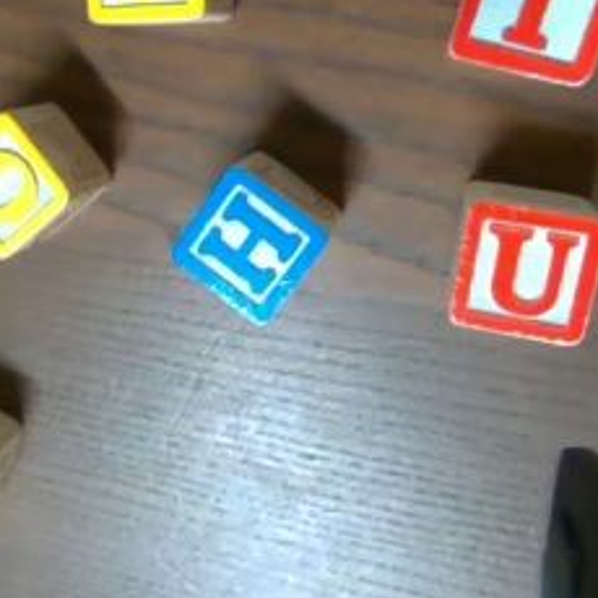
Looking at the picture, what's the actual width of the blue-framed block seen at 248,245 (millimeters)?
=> 31 mm
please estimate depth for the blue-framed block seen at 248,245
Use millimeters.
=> 209 mm
